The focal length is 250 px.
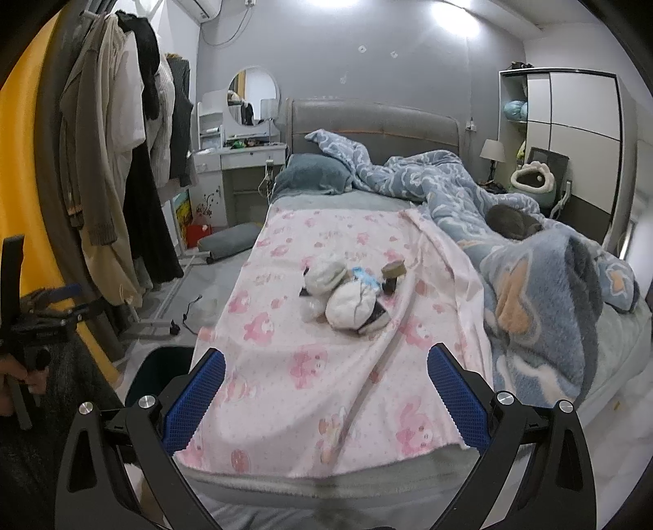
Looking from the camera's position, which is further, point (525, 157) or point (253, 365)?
point (525, 157)

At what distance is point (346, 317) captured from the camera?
33.0 cm

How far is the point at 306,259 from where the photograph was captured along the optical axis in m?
0.541

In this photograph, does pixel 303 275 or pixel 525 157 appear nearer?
pixel 303 275

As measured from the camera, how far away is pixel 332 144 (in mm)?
1397

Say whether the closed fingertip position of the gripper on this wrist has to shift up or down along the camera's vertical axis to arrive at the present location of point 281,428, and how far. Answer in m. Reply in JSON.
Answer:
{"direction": "down", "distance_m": 0.111}

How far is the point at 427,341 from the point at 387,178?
1031 millimetres

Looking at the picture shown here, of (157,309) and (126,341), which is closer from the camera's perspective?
(126,341)

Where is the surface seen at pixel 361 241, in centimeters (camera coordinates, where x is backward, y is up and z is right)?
(-63.7, 8.5, 9.3)

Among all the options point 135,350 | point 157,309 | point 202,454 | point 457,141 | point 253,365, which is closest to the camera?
point 202,454

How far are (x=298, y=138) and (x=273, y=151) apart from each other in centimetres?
22.8

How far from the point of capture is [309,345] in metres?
0.308

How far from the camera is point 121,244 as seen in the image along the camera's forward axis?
1.872ft

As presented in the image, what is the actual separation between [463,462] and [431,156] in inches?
75.87

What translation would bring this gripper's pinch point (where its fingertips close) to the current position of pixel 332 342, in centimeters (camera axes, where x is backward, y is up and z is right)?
(-19.9, -5.4, 0.9)

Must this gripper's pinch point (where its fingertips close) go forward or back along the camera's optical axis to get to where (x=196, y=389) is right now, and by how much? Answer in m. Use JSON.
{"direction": "back", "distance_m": 0.052}

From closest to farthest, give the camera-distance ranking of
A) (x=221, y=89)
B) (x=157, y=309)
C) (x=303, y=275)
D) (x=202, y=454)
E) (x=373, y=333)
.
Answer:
(x=202, y=454), (x=373, y=333), (x=303, y=275), (x=157, y=309), (x=221, y=89)

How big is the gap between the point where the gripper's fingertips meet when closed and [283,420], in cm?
14.4

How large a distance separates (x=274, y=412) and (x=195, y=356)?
13.0 cm

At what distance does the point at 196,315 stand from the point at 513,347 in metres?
1.153

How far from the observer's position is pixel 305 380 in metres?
0.269

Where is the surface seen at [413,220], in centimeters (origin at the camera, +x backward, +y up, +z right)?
(-66.6, 15.3, 24.7)

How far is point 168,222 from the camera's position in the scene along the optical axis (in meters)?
1.337

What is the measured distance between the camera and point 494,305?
32.0 cm

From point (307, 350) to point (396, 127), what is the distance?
2003mm

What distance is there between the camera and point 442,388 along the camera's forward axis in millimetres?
89

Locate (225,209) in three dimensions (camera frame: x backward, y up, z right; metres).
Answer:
(-1.764, 0.502, -0.764)
